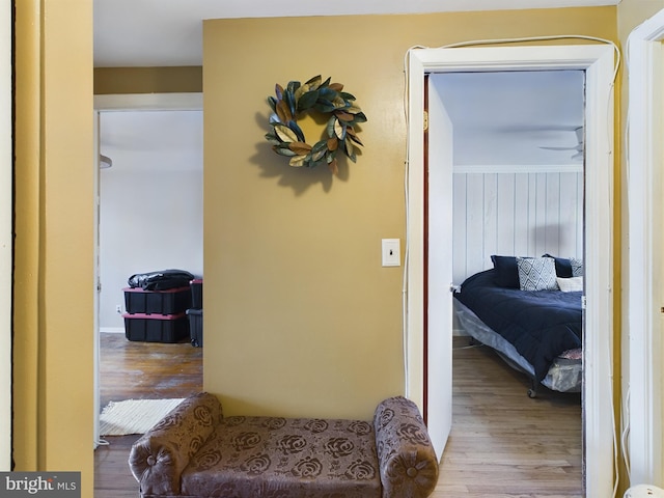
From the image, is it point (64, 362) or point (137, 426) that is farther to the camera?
point (137, 426)

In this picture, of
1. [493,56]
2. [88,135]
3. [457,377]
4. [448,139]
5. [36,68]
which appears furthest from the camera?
[457,377]

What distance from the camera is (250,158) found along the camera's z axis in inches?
71.1

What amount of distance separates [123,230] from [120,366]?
2255 mm

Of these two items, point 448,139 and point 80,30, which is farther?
point 448,139

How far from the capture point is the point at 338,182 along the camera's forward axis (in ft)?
5.83

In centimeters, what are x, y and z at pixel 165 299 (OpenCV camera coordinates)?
(-209, 63, 466)

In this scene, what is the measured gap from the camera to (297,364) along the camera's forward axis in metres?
1.81

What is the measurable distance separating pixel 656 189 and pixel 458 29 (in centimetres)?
109

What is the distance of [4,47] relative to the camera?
1.48 ft

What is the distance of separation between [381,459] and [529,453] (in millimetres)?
1357

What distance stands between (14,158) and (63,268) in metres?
0.15

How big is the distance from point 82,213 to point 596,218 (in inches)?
76.0

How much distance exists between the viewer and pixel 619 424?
1.67 metres

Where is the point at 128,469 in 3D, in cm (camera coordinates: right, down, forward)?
(-113, 123, 206)

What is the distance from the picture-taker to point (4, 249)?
46cm

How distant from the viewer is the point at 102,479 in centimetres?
197

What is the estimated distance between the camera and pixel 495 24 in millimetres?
1728

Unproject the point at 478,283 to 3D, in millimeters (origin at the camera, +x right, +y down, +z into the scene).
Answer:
(1770, 419, 4477)

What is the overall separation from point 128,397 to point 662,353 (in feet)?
11.2

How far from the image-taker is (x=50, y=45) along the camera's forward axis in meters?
0.49

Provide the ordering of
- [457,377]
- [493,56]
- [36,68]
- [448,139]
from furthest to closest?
[457,377] → [448,139] → [493,56] → [36,68]

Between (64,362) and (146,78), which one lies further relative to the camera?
(146,78)
